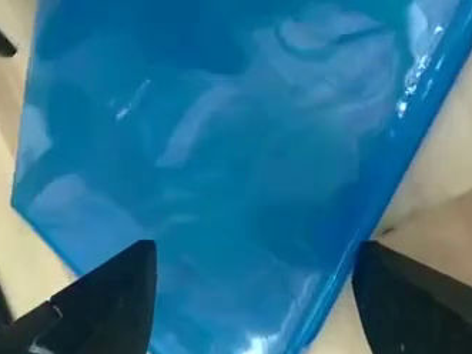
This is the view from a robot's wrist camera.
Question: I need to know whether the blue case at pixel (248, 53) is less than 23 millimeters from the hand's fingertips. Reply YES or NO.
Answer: NO.

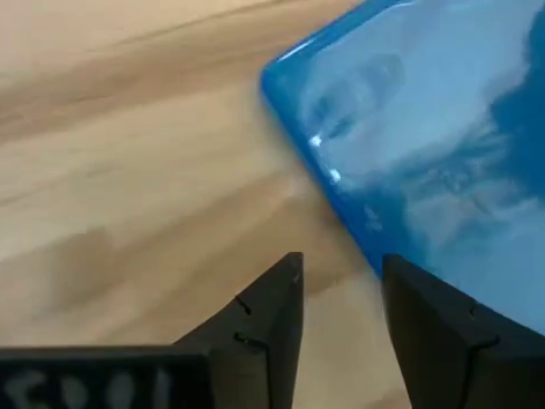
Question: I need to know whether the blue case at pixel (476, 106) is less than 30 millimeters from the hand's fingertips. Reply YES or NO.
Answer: NO.

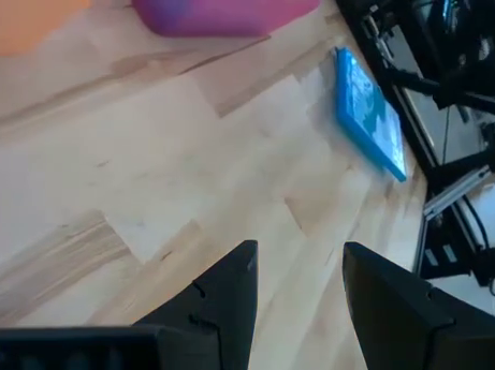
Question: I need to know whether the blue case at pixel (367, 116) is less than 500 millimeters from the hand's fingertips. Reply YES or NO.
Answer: YES.

